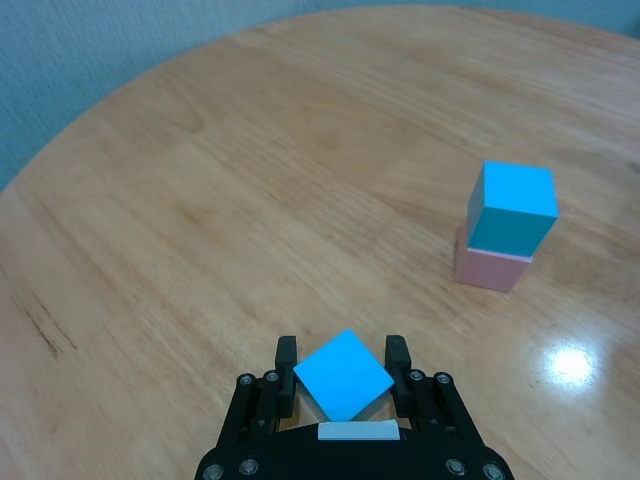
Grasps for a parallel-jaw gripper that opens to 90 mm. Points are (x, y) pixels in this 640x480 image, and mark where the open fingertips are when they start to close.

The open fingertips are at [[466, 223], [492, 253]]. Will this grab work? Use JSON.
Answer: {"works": false, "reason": "too_narrow"}

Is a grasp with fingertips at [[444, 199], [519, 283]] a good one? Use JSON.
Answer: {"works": true}

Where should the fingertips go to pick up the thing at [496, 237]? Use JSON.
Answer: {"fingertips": [[442, 221], [553, 240]]}

